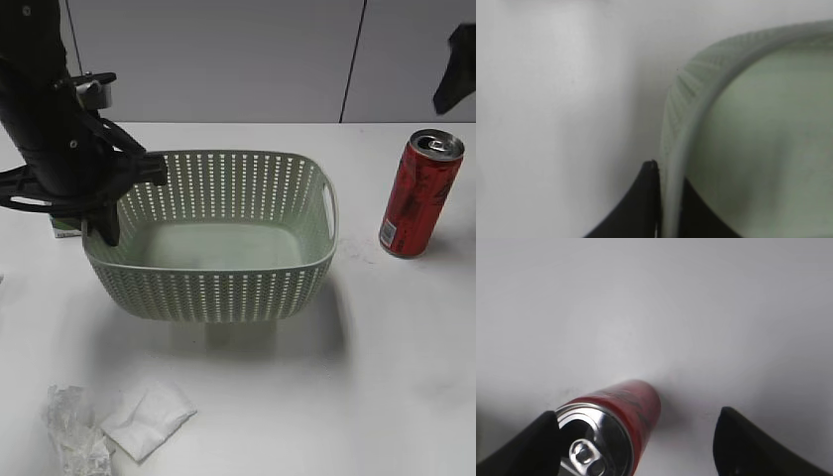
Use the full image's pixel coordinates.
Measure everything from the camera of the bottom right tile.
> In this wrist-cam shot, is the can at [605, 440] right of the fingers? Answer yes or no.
No.
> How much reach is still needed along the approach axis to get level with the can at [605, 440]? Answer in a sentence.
Counting only the direction the gripper points, the can at [605, 440] is ahead of the jaw tips by 6 millimeters.
